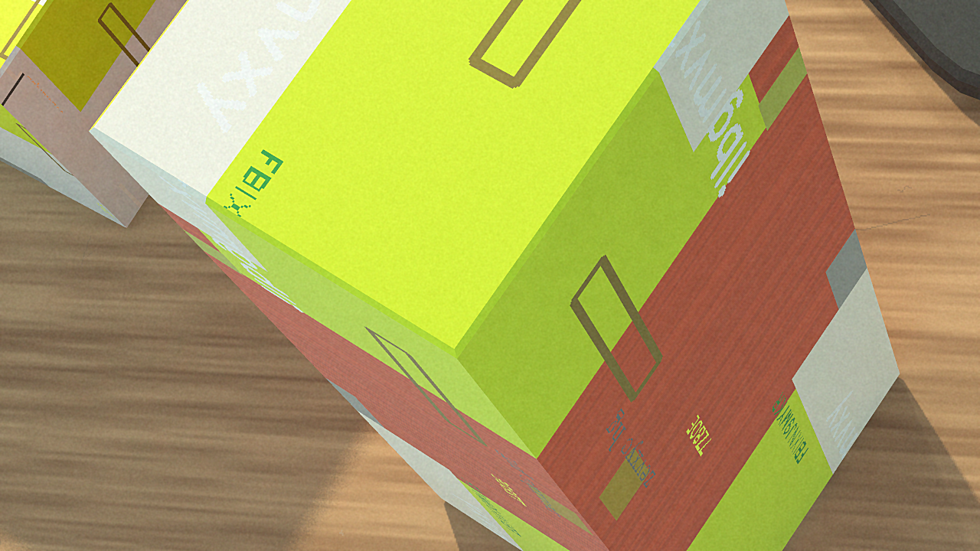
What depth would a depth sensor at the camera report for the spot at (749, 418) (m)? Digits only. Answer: 0.421
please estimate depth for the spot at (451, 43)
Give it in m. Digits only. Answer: 0.328
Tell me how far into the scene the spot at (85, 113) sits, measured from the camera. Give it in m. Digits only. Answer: 0.514
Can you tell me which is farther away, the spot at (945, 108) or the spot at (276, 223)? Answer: spot at (945, 108)
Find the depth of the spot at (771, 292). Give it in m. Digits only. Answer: 0.398
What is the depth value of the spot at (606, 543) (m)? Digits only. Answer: 0.392
